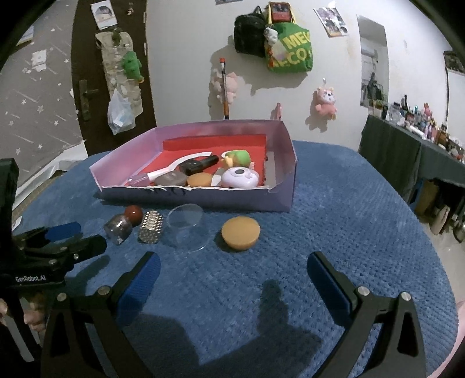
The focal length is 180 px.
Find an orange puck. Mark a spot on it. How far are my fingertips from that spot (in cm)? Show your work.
Where the fingertips would meet: at (234, 250), depth: about 12.9 cm
Orange puck: at (240, 233), depth: about 16.7 cm
Ahead = object depth - fingertip depth = 16.7 - 12.9 = 3.8 cm
Right of the fingertips: about 0.6 cm
Down from the fingertips: about -0.6 cm
Total distance = sqrt(ahead^2 + right^2 + down^2) = sqrt(3.8^2 + 0.6^2 + (-0.6)^2) = 3.9 cm
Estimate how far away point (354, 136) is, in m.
1.170
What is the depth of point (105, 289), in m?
0.061
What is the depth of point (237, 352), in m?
0.092
